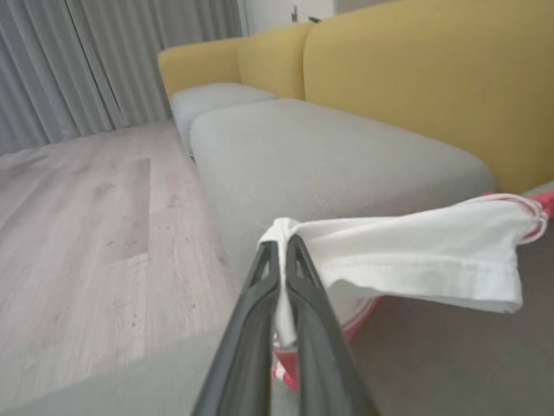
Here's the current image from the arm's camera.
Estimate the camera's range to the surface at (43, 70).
Maybe 261.2 cm.
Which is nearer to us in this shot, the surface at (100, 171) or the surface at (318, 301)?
The surface at (318, 301) is nearer the lens.
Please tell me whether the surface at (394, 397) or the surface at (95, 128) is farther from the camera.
The surface at (95, 128) is deeper.
